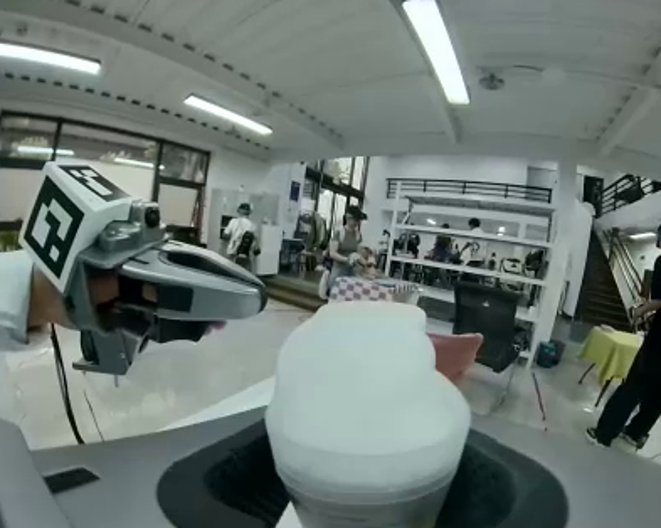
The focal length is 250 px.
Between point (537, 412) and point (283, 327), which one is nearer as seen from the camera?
point (537, 412)

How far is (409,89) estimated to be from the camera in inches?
103.47

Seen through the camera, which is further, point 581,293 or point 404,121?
point 581,293

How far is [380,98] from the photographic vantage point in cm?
295.6

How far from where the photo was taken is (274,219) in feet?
19.020

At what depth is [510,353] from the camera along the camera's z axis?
63.50 inches

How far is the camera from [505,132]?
295.5 cm

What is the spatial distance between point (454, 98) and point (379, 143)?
7.464ft

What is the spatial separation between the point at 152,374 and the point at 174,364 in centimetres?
26.0

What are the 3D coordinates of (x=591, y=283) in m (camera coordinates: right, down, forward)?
(5.729, 0.331, 3.980)

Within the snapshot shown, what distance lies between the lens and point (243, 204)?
4784 millimetres

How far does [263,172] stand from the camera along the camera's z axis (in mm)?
5724

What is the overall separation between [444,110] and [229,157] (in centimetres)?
427.1

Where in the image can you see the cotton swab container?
[359,438]

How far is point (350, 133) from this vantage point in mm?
4227

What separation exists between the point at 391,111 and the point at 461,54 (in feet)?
4.819

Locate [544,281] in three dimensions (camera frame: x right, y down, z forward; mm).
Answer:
(2590, 180, 2491)

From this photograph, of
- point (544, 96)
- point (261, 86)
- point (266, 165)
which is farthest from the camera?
point (266, 165)
